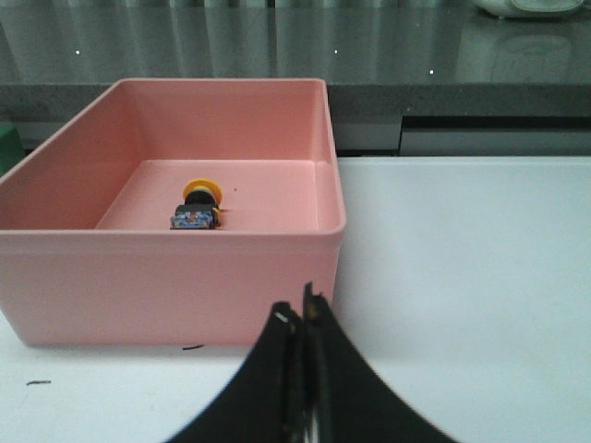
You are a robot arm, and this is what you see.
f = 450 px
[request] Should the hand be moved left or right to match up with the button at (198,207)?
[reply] left
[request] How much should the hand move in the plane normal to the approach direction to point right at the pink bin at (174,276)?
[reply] left: 7.7 centimeters and down: 6.7 centimeters
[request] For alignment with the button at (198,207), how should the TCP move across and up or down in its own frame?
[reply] left: 9.2 centimeters and down: 7.3 centimeters
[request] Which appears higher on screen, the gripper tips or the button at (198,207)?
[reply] the button at (198,207)
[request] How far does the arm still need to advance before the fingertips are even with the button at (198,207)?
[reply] about 29.5 centimeters
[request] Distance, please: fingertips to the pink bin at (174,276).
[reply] about 18.4 centimeters
